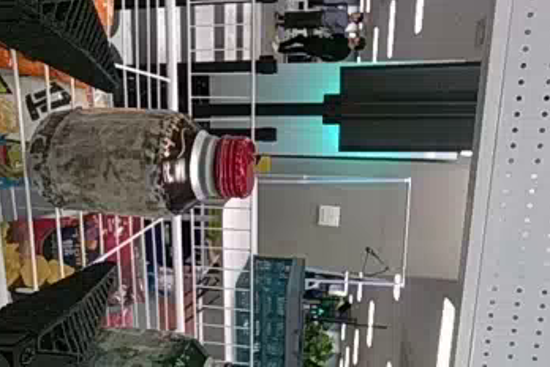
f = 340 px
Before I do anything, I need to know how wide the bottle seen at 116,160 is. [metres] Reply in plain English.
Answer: A grasp on the bottle seen at 116,160 requires a jaw opening of about 0.061 m.
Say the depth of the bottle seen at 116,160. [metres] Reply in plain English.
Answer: Along the camera's viewing axis, the bottle seen at 116,160 is 0.186 m out.
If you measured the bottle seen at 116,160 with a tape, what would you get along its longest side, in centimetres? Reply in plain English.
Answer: Tip to tip, the bottle seen at 116,160 measures about 13.4 cm.
